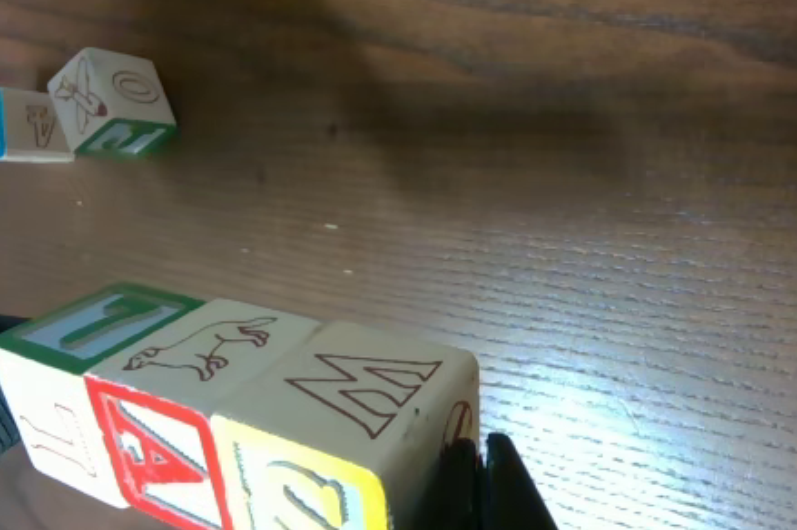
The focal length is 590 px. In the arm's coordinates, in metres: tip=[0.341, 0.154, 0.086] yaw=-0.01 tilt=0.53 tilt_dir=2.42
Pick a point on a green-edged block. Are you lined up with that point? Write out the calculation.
Green-edged block: pixel (127, 137)
Going straight down, the gripper lands at: (594, 358)
Offset right in the picture ≈ -0.185 m
Offset up in the picture ≈ 0.074 m
Picture right, in the arm's axes = (cos(yaw), sin(yaw)) = (cos(-0.01), sin(-0.01)) = (1.000, -0.010)
Picture up, in the arm's axes = (-sin(yaw), cos(yaw)) = (0.010, 1.000)
Move = offset right * picture right + offset up * picture up = -0.185 * (1.000, -0.010) + 0.074 * (0.010, 1.000) = (-0.184, 0.076) m
Target = tip + move = (0.341, 0.154) + (-0.184, 0.076) = (0.157, 0.230) m
Length of the move = sqrt((-0.184)^2 + 0.076^2) = 0.199 m
Lined up (within 0.02 m)? 0.199 >= 0.02, so no
